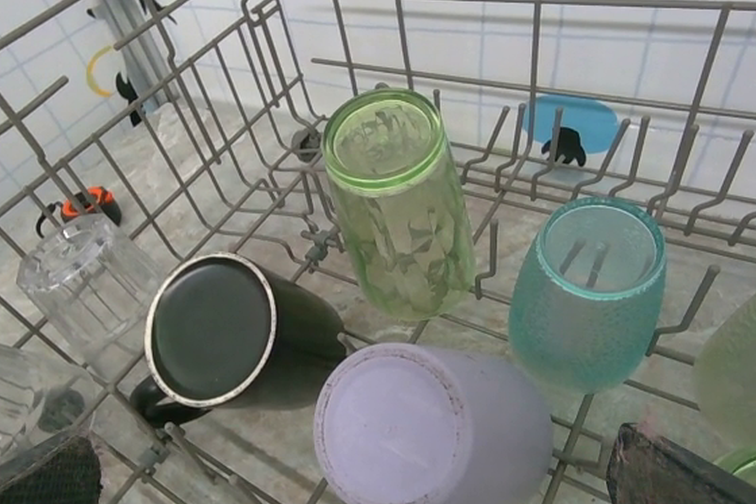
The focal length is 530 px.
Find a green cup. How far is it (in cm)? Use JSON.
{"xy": [397, 202], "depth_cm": 24.7}
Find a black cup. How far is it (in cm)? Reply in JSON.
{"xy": [222, 330], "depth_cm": 26.8}
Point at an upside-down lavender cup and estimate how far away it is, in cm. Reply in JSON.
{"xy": [431, 431], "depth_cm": 17.5}
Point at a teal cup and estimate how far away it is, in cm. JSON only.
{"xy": [586, 292], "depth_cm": 22.5}
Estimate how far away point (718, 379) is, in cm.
24.8
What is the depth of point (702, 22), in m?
0.36
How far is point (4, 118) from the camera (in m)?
0.63
